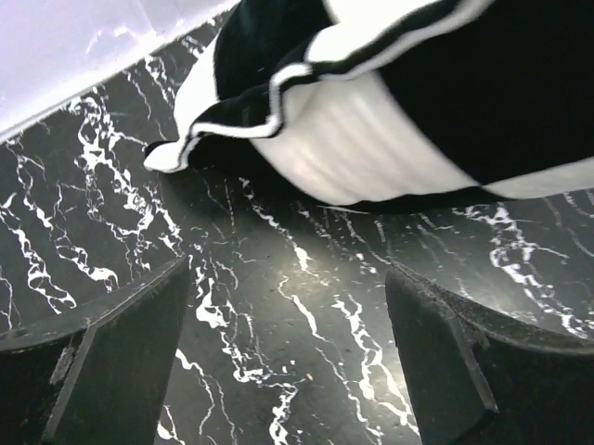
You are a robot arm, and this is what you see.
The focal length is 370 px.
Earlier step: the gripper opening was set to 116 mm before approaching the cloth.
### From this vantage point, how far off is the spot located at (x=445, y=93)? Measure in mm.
Approximately 182 mm.

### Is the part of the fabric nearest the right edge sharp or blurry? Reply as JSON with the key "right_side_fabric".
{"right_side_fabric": "blurry"}

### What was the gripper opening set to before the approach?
116 mm

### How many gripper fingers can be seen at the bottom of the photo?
Two

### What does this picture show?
A piece of black and white striped fabric is above a dark marble-patterned surface with white veins, with dark gripper fingers at the bottom of the view.

